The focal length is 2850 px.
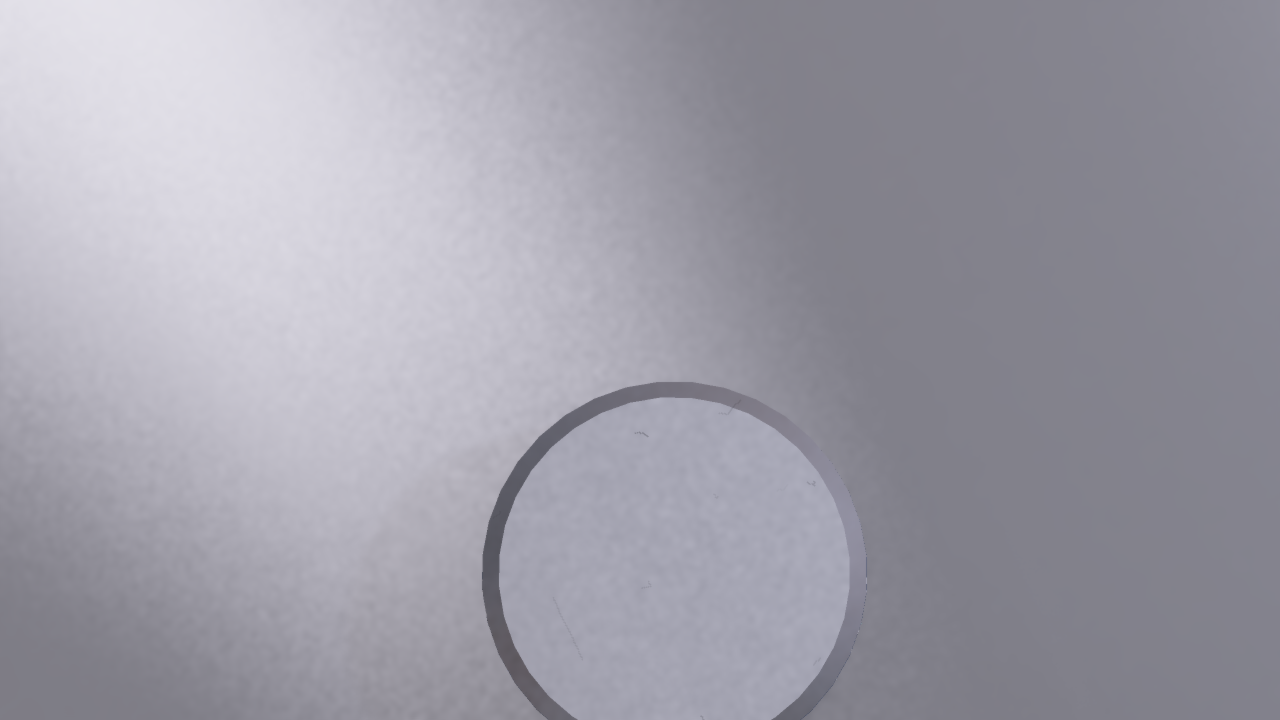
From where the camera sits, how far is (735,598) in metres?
0.623

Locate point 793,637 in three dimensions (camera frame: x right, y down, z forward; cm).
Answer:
(3.3, 6.1, 62.1)

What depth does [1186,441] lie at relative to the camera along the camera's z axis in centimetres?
66.0

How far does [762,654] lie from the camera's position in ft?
2.037

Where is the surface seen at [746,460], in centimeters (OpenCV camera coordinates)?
(2.3, 2.2, 62.6)

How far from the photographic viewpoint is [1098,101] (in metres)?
0.671

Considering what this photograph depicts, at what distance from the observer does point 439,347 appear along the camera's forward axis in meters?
0.666

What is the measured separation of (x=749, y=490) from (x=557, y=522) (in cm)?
4.3

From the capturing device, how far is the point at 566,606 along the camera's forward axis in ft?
2.044

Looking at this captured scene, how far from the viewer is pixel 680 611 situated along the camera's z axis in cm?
62.2

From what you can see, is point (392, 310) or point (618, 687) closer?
point (618, 687)

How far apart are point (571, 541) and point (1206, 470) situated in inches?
5.94

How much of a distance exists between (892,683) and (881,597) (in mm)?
20

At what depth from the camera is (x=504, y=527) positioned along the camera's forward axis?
625mm

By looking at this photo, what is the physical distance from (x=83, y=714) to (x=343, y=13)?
175 millimetres

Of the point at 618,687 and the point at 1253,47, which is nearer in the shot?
the point at 618,687
